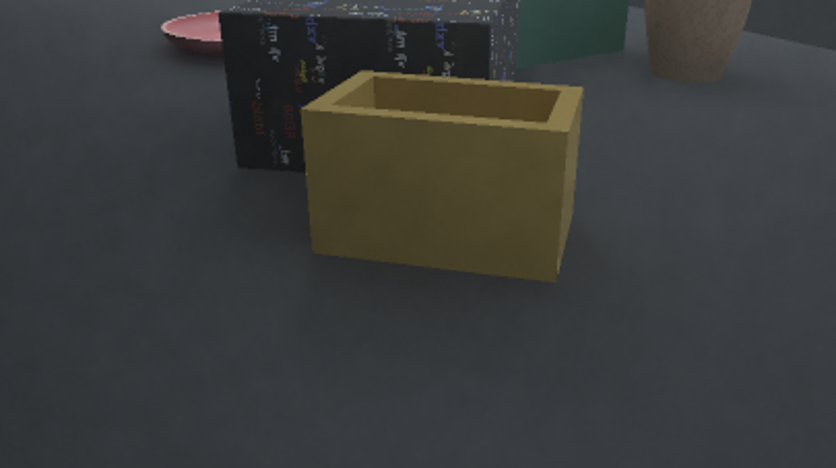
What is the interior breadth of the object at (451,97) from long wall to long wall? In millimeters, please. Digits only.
50
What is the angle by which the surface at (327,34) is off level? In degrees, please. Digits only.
90
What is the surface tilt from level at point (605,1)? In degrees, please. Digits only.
90
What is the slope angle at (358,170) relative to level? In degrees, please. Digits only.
90
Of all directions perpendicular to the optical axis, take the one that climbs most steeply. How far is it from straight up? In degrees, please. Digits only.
25
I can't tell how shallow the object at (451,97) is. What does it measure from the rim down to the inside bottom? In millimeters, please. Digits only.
52
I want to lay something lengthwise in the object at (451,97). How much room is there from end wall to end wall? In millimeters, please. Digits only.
84
